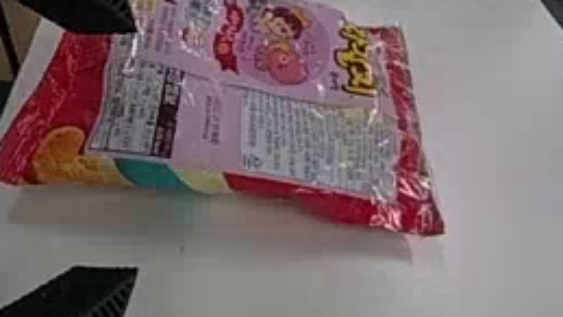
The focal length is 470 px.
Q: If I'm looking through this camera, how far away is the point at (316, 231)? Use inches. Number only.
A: 11.1
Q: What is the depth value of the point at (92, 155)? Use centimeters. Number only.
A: 23.4
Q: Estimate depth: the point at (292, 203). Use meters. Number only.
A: 0.289
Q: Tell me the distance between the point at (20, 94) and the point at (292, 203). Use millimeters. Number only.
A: 170
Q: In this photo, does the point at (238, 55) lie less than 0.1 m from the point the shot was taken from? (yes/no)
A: No.
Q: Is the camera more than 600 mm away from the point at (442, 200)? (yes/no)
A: No.
